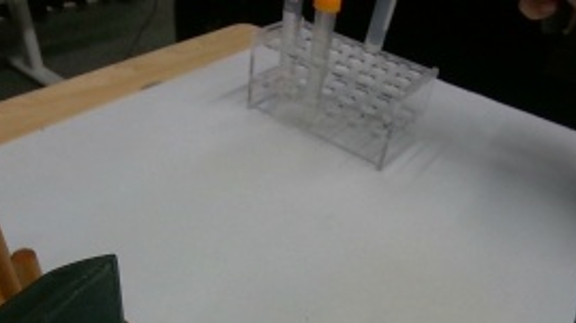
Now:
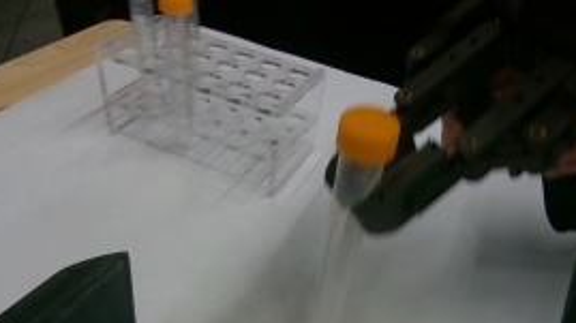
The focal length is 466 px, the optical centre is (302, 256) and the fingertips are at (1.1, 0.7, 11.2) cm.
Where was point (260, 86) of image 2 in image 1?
[383, 77]
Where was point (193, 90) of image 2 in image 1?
[326, 76]
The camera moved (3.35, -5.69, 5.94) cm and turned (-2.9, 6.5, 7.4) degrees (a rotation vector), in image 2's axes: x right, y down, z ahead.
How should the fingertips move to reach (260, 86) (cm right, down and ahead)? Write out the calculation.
Same point in image 1: (383, 77)
Lens distortion: small
Corrected for the turn = (383, 77) rotated by (2.9, -6.5, -7.4) degrees = (305, 46)
Parallax in x = 305 - 260 = 45 px
Pixels from centre = 305 - 302 = 3 px
Depth = (focal length * move right - pixels from centre * move ahead) / parallax = (466 * 3.35 - 3 * 5.94) / 45 = (1561.1 - 17.82) / 45 = 1543.28 / 45 = 34.3 cm
Right of the camera = (x - centre x) * depth / focal length = (260 - 302) * 34.3 / 466 = -3.1 cm
Down from the camera = (y - centre y) * depth / focal length = (86 - 256) * 34.3 / 466 = -12.5 cm
Offset = (right, down, depth) - fingertips = (-3.1, -12.5, 34.3) - (1.1, 0.7, 11.2) = (-4.2, -13.2, 23.1) cm
Is that point where the fingertips would close? no
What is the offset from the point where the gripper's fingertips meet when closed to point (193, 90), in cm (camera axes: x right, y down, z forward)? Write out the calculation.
Same point in image 1: (326, 76)
Lens distortion: small
Corrected for the turn = (326, 76) rotated by (2.9, -6.5, -7.4) degrees = (248, 49)
Parallax in x = 248 - 193 = 55 px
Pixels from centre = 248 - 302 = -54 px
Depth = (focal length * move right - pixels from centre * move ahead) / parallax = (466 * 3.35 - (-54) * 5.94) / 55 = (1561.1 - (-320.76)) / 55 = 1881.86 / 55 = 34.2 cm
Right of the camera = (x - centre x) * depth / focal length = (193 - 302) * 34.2 / 466 = -8.0 cm
Down from the camera = (y - centre y) * depth / focal length = (90 - 256) * 34.2 / 466 = -12.2 cm
Offset = (right, down, depth) - fingertips = (-8.0, -12.2, 34.2) - (1.1, 0.7, 11.2) = (-9.1, -12.9, 23.0) cm
Is that point where the fingertips would close? no
